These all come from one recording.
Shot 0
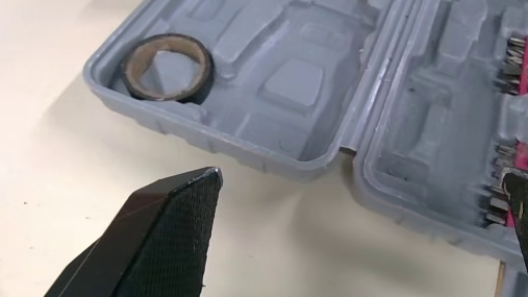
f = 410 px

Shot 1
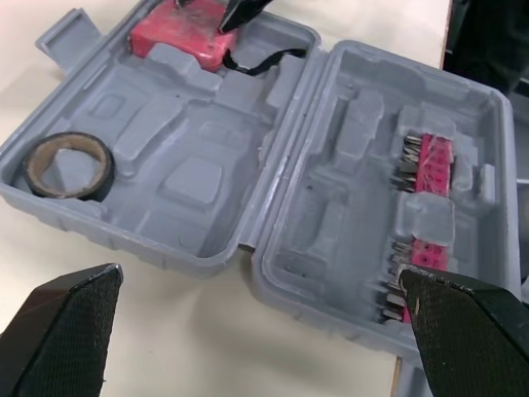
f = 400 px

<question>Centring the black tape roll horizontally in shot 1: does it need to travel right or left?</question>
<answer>right</answer>
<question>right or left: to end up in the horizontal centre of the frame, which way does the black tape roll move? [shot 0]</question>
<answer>right</answer>
